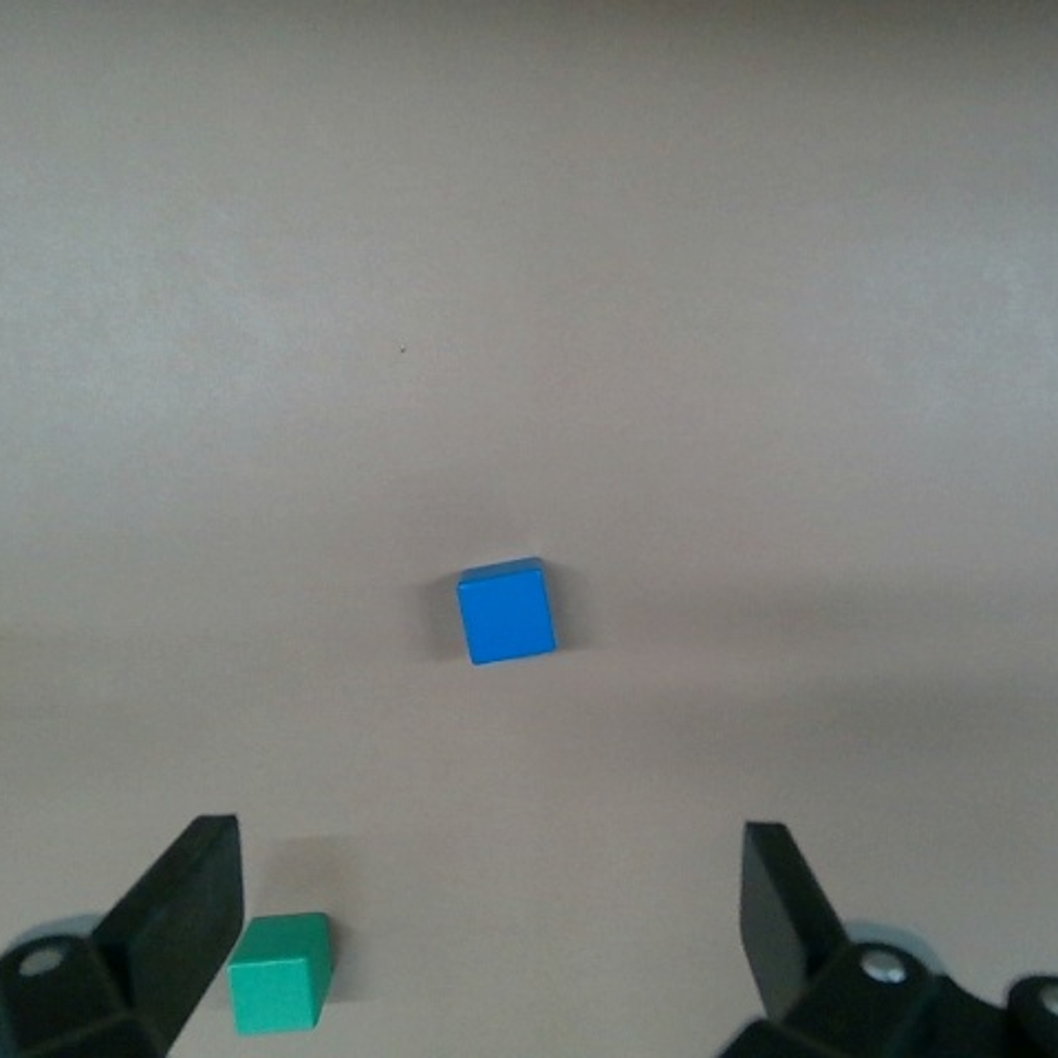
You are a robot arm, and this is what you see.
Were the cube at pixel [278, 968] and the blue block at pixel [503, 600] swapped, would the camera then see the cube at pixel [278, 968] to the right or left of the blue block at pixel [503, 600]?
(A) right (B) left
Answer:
(A) right
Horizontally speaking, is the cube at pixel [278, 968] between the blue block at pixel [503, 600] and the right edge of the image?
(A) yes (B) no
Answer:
(B) no
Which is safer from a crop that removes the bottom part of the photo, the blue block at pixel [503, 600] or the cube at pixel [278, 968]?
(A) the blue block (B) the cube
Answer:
(A) the blue block
